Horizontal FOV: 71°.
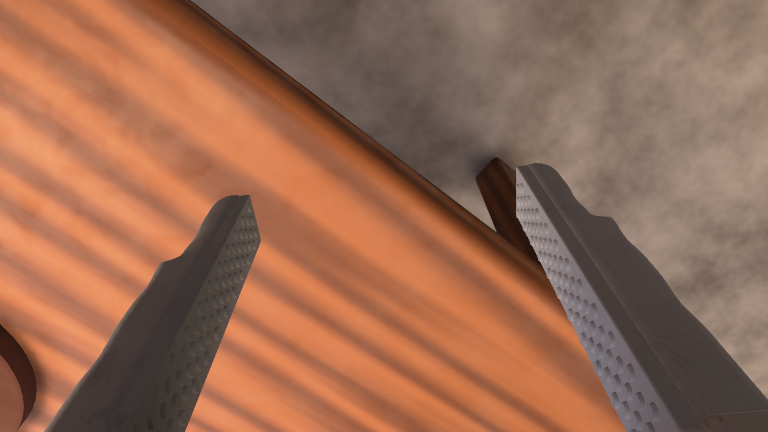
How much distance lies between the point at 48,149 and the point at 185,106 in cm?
9.8

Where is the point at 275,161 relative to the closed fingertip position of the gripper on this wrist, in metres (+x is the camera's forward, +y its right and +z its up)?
(0.188, -0.072, 0.032)

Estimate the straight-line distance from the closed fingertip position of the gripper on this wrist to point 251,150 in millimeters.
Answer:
208

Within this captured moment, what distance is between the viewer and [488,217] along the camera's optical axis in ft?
3.960

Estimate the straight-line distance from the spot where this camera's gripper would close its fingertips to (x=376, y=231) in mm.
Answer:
213

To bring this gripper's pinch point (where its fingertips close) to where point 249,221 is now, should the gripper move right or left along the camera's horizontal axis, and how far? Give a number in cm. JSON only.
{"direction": "left", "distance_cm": 4.0}

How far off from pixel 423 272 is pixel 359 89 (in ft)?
2.443

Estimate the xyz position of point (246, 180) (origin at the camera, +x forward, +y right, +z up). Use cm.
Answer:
(36.2, -9.2, 2.4)

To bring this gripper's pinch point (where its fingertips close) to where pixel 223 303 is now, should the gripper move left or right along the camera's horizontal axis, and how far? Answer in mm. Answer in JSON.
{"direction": "left", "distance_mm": 39}

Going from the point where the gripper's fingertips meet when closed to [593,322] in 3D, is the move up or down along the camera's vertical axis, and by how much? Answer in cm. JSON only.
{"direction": "down", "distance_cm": 2.4}

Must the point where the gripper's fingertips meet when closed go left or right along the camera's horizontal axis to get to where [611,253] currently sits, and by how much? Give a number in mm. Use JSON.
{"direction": "right", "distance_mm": 47}

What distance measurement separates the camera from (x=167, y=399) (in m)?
0.099

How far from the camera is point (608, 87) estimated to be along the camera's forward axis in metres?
1.078

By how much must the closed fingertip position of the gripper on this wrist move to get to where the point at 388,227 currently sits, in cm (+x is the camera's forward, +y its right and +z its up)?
(21.1, 0.3, -1.2)

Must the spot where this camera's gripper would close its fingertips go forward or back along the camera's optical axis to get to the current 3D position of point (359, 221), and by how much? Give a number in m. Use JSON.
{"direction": "forward", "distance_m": 0.209}

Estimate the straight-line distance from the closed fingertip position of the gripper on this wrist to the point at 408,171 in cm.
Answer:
22.2

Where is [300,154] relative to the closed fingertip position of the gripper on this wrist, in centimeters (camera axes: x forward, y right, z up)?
(18.6, -5.5, 3.7)

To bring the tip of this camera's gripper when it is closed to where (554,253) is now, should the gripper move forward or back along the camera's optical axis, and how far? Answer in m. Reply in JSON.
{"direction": "back", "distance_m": 0.039}

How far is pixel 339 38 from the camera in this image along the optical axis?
3.386ft

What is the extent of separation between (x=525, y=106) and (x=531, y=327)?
76.2cm
